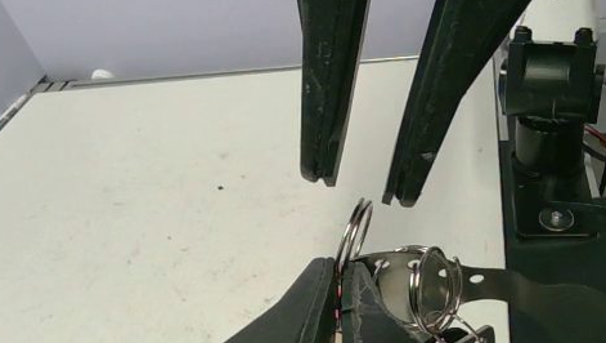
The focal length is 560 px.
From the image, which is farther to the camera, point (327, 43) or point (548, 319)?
point (548, 319)

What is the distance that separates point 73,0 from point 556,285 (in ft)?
2.631

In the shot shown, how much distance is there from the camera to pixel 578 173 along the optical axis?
20.03 inches

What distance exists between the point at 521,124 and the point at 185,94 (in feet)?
1.610

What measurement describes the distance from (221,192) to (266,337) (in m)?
0.545

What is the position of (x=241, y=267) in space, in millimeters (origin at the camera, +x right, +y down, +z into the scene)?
(-57, 92, 536)

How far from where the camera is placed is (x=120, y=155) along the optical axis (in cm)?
73.6

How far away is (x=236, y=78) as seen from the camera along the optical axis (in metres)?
0.820

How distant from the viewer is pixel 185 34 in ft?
2.919

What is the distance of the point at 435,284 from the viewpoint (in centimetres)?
15.2

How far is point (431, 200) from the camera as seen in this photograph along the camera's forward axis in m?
0.543

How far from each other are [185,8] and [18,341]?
1.711ft

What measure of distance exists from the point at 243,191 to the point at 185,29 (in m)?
0.369

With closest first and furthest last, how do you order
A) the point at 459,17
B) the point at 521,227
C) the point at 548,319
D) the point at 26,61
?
the point at 459,17
the point at 548,319
the point at 521,227
the point at 26,61

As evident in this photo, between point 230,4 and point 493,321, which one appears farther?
point 230,4

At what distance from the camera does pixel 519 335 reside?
40.9 cm

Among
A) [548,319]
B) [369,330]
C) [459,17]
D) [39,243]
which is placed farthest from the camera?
[39,243]

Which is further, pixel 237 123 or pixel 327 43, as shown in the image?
pixel 237 123

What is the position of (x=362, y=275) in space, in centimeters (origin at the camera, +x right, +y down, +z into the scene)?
(1.4, 2.4, 12.5)

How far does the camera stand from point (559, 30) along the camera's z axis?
425mm

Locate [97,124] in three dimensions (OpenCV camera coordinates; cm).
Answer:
(-28.3, -6.3, 81.1)

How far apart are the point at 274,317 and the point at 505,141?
530 millimetres

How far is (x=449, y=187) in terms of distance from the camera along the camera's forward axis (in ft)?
1.812
